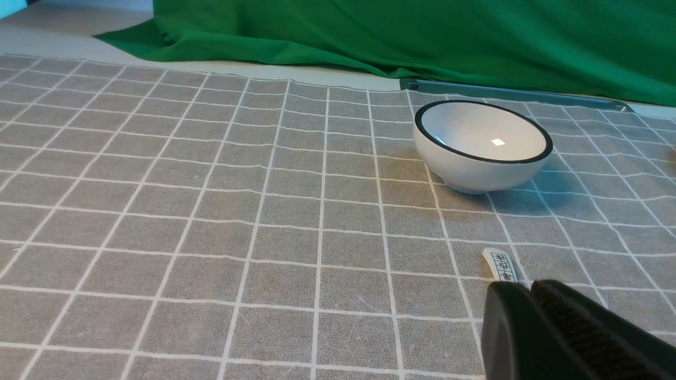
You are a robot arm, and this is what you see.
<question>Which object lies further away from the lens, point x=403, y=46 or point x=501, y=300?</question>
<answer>point x=403, y=46</answer>
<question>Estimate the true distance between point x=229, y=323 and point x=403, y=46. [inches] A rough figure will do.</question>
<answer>18</answer>
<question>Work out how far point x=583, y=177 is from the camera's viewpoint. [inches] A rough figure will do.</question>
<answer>18</answer>
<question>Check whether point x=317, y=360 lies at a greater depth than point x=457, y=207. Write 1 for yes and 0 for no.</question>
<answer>0</answer>
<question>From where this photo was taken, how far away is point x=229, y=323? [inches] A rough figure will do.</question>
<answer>12</answer>
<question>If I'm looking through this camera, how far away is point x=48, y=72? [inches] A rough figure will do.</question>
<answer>22</answer>
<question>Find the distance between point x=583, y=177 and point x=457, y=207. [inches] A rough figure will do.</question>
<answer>6</answer>
